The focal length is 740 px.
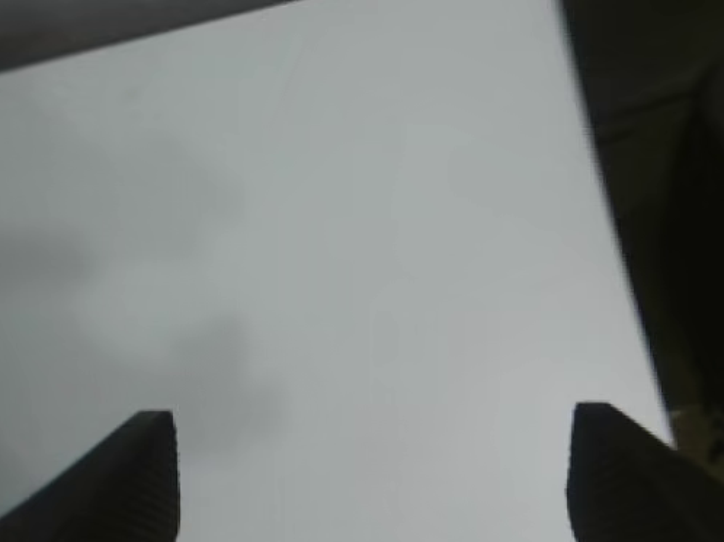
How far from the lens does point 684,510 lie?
0.282 feet

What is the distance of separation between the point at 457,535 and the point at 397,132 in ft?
0.738

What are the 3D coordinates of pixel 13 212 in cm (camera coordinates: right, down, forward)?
(-19.9, -3.3, 42.8)

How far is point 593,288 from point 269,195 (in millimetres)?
192

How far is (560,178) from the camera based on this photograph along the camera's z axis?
1.444ft

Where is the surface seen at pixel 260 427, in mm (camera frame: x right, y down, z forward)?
(-54, 84, 398)

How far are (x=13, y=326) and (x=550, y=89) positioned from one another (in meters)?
0.339

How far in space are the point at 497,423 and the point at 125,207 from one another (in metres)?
0.240

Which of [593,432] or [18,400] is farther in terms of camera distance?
[18,400]

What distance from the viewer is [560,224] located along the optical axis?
1.416 feet

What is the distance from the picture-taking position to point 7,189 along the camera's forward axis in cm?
43.2

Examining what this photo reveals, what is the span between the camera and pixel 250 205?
42.6 centimetres

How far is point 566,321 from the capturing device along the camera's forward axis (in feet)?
1.363

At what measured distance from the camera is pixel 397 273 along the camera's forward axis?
417mm

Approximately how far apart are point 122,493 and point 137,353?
1.060 feet

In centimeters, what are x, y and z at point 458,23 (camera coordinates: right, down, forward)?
(5.9, -15.2, 46.0)

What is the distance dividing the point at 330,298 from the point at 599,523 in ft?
1.014

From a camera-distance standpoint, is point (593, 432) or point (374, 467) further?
point (374, 467)

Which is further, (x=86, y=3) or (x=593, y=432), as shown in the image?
(x=86, y=3)

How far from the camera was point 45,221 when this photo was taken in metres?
0.426

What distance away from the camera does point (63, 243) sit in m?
0.422
